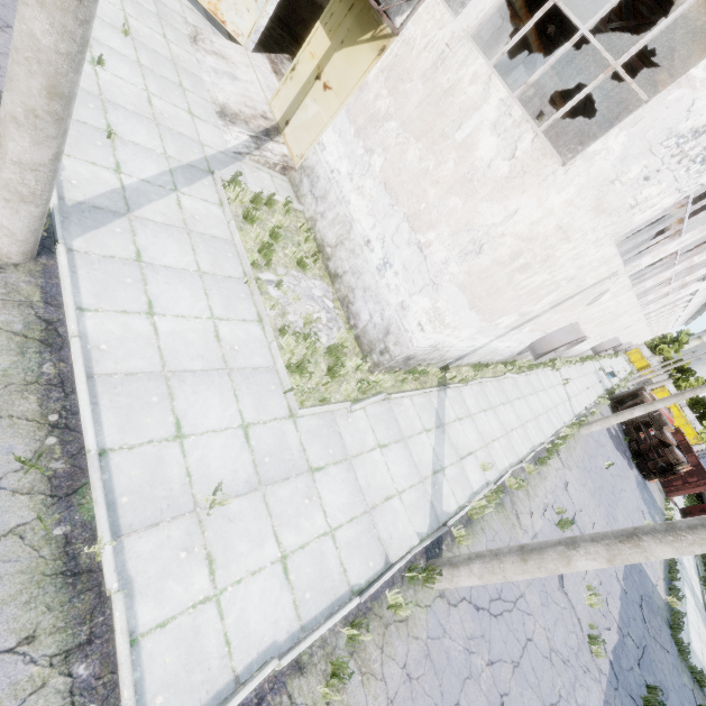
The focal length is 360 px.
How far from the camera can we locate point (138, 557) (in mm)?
4041

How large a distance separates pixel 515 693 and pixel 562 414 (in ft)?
48.8

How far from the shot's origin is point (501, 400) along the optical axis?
45.8 ft

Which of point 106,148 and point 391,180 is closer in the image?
point 106,148

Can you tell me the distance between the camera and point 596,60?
18.9 m

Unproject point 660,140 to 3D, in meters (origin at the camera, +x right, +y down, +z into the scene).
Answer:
(4.52, -3.12, 5.25)

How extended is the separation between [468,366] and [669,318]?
2989 cm

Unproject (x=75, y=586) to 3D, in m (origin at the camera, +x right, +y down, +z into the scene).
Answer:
(-2.76, 2.33, 3.59)

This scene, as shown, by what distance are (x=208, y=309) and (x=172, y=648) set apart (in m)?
4.72

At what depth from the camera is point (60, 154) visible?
3792mm

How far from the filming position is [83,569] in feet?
12.1

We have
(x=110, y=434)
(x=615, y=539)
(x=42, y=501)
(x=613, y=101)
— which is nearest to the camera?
(x=42, y=501)

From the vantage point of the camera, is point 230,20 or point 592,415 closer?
point 230,20

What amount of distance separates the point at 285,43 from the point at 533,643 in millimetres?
22438

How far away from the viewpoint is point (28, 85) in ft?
10.4

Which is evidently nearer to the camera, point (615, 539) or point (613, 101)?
point (615, 539)

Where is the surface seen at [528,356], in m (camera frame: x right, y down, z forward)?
(8.61, 0.16, 17.60)

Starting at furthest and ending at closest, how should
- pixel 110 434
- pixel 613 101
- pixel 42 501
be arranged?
1. pixel 613 101
2. pixel 110 434
3. pixel 42 501

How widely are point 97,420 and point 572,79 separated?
3427 cm

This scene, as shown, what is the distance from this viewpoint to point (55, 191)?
5315mm

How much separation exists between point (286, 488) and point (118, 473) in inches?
93.3

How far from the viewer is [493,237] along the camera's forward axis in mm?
6829

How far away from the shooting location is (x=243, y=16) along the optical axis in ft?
37.9
